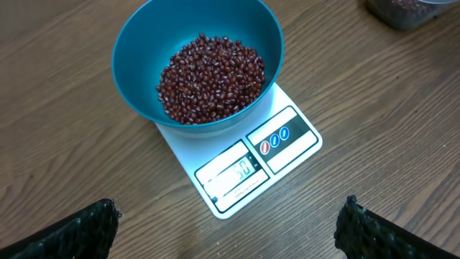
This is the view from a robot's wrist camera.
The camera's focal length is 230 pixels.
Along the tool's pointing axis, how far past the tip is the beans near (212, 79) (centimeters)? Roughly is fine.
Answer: 19 centimeters.
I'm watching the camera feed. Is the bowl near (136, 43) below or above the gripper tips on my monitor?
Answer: Above.
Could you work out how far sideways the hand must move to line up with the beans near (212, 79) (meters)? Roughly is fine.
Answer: Left by 0.02 meters.
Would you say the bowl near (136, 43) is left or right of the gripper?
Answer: Left.
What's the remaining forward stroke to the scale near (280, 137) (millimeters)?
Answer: 171 millimeters.
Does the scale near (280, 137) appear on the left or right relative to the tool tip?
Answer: Right.
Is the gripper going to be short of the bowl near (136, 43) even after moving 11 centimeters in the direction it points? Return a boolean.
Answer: True
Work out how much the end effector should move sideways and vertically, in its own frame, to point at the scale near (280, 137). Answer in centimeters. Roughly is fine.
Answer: Right by 6 centimeters / down by 6 centimeters.
